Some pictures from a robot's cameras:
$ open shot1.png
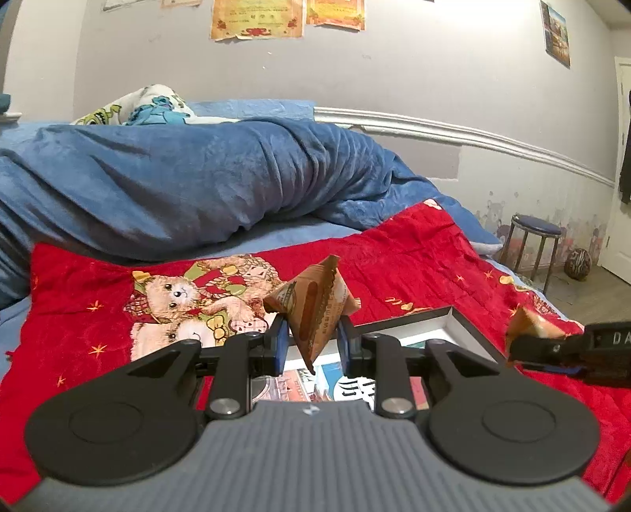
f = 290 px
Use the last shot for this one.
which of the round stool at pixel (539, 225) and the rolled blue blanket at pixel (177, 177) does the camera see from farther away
The round stool is further away.

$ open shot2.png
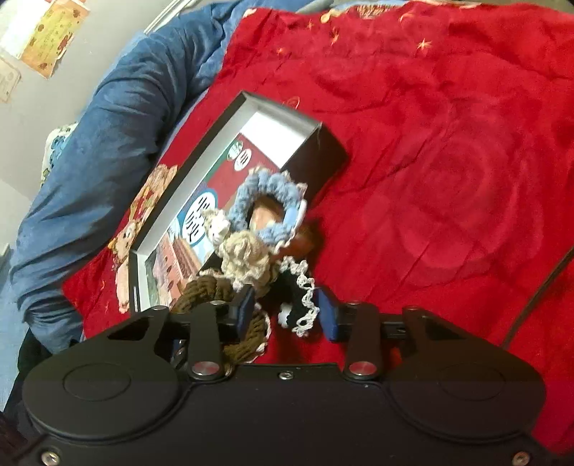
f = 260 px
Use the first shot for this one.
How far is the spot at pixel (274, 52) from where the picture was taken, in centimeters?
About 98.2 centimetres.

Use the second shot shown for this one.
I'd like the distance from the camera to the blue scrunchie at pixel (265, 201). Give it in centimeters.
The depth is 15.8 centimetres.

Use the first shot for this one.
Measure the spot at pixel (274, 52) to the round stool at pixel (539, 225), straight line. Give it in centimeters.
Just about 146.1 centimetres.

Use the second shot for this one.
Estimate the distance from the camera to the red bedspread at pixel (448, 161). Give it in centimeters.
I'd estimate 13.3 centimetres.

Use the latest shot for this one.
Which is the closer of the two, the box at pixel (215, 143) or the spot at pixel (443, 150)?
The spot at pixel (443, 150) is closer to the camera.

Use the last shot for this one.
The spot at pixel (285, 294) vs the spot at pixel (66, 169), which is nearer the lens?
The spot at pixel (285, 294) is closer.

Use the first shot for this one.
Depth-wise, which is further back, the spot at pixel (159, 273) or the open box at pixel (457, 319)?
It's the spot at pixel (159, 273).

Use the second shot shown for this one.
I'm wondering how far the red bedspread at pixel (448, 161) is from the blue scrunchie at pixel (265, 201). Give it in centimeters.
approx 11.2 centimetres

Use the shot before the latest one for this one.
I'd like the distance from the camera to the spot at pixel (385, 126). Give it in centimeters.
The depth is 115.2 centimetres.

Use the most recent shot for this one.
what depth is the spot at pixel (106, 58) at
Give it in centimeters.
About 82.3 centimetres.

